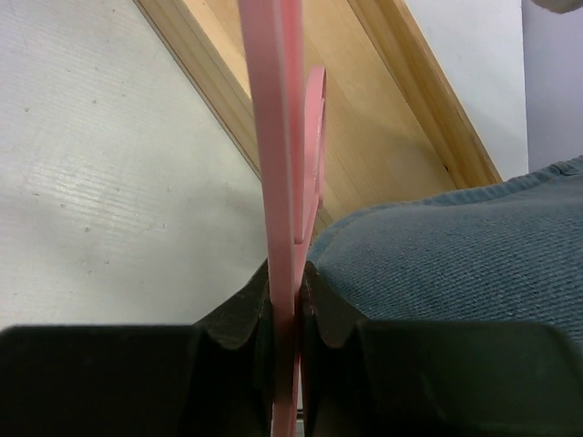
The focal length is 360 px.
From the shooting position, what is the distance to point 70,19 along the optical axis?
0.247 meters

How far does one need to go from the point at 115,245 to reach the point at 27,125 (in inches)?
3.64

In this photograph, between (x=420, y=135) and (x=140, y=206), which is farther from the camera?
(x=420, y=135)

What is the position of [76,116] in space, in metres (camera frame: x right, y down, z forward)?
(-0.144, -0.068, 0.240)

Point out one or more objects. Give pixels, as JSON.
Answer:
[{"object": "denim hem", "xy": [456, 247]}]

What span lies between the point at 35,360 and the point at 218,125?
0.279m

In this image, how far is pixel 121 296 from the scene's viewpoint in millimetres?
237

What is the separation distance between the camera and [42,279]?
0.709 feet

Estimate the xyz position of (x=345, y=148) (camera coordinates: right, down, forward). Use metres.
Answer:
(0.056, -0.068, 0.358)

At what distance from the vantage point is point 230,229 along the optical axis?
0.284 meters

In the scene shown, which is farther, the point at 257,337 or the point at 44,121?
the point at 44,121

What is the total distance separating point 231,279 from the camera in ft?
0.915

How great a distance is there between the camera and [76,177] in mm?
234

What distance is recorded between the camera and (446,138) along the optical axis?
418 mm

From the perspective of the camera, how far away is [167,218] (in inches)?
10.26

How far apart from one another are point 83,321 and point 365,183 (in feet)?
0.885

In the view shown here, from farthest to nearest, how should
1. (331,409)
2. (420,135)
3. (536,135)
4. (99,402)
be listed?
(536,135)
(420,135)
(331,409)
(99,402)

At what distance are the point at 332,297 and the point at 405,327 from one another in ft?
0.224
